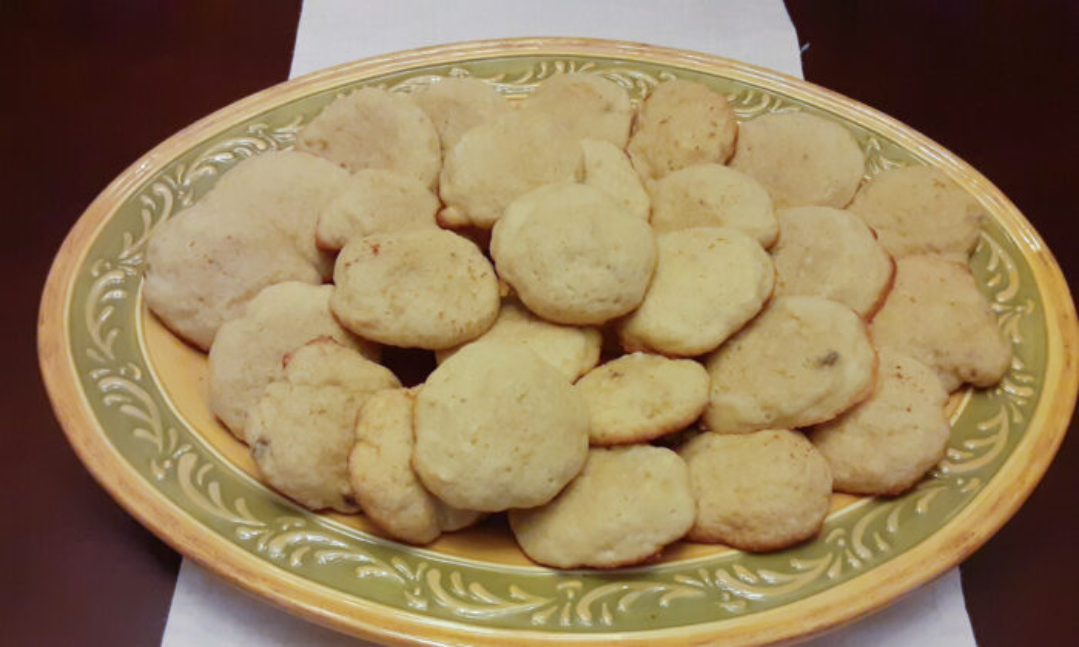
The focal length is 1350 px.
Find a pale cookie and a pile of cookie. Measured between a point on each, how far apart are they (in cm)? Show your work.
Pale cookie: pixel (611, 510), depth: about 48.0 cm
Pile of cookie: pixel (581, 313), depth: about 51.4 cm
Offset across the image: about 7.1 cm
Depth offset = 51.4 - 48.0 = 3.4 cm
Total distance = sqrt(offset across the image^2 + depth offset^2) = sqrt(7.1^2 + 3.4^2) = 7.9 cm
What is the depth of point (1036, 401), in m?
0.536
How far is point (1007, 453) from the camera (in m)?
0.516
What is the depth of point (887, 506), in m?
0.508
